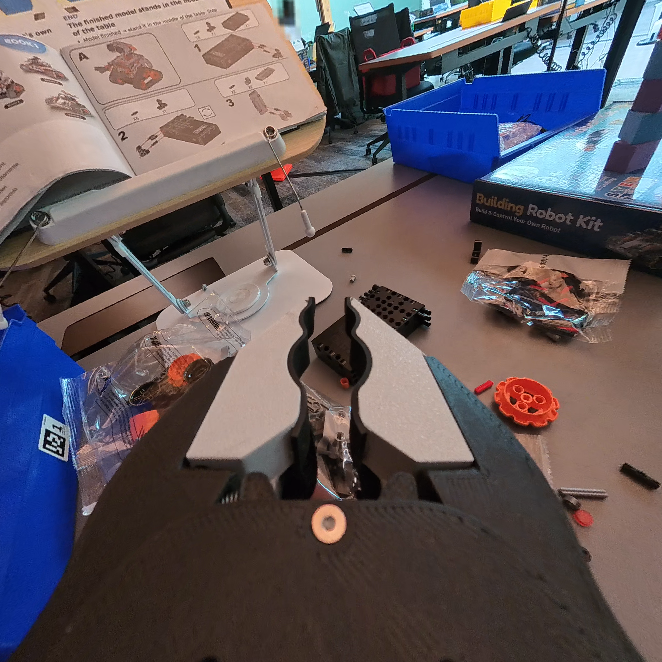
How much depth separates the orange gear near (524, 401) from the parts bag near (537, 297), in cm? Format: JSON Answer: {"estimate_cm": 6.2}
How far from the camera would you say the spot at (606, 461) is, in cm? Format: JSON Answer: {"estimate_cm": 17.8}
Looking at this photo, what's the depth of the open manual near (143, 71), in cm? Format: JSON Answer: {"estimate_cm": 23.9}
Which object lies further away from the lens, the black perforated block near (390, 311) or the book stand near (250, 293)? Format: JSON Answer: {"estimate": "book stand"}
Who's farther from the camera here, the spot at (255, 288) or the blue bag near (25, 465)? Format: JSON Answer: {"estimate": "spot at (255, 288)"}
